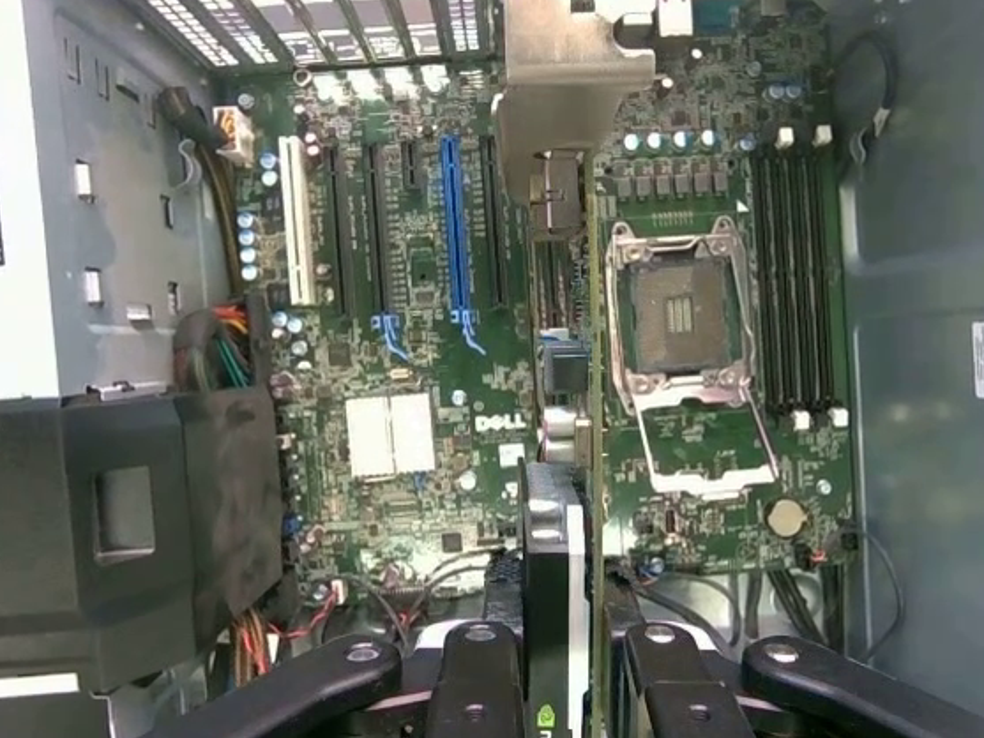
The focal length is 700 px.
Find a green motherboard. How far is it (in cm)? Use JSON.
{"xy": [403, 362], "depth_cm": 37.1}
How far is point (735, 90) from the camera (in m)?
0.371
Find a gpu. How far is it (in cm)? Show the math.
Location: (559, 548)
Edges: (521, 616), (587, 615)
Apparent size = sqrt((587 - 521)^2 + (616 - 615)^2) = 66 px
Actual size ≈ 1.2 cm
Depth = focal length * actual size / apparent size = 700 * 1.2 / 66 = 12.7 cm
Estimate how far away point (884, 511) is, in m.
0.353
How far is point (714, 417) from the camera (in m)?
0.377
